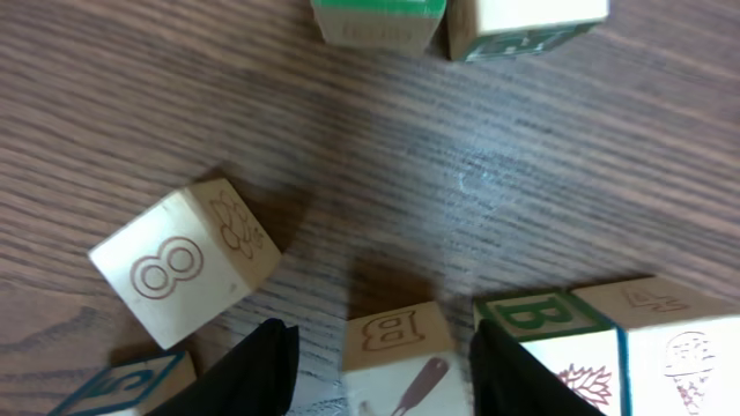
[request] Which way would a fan aimed from the pale wooden cube at (191, 255) at the green-faced cube at (563, 333) push the air, left or right as seen by the camera? Answer in JSON.
[reply] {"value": "right"}
[request] In image terms, which way, left or right, should the gripper shift to go from the pale wooden cube at (191, 255) over to the green-faced cube at (563, 333)? Answer in JSON.
[reply] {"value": "right"}
[request] If a waterline drawn on the image rose steadily from its bottom edge, which of the green-faced cube at (563, 333) or the pale wooden cube at (191, 255) would it reach first? Answer in JSON.
[reply] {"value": "the green-faced cube"}
